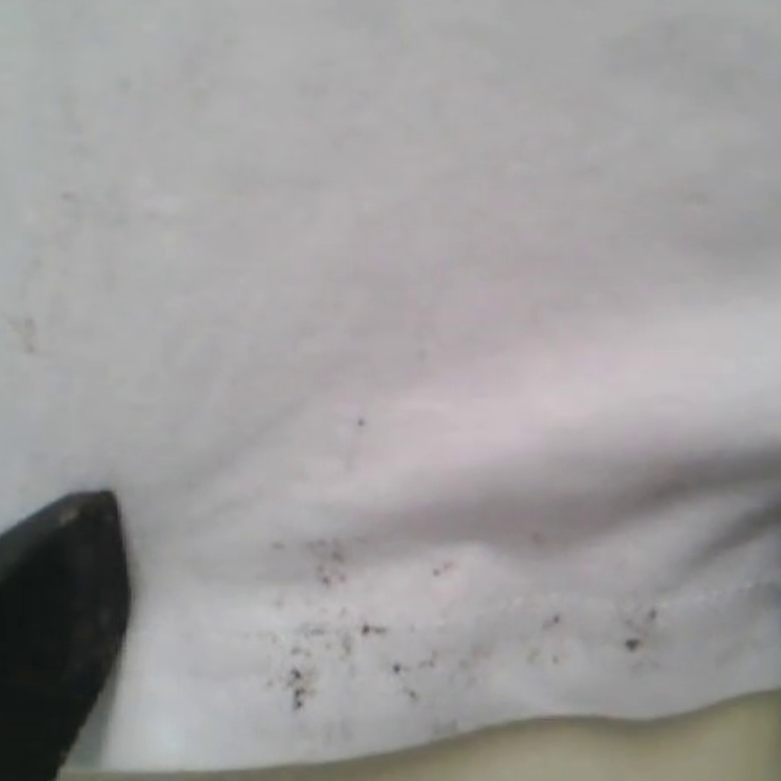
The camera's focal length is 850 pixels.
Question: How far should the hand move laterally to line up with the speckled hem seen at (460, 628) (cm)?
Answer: left 0.1

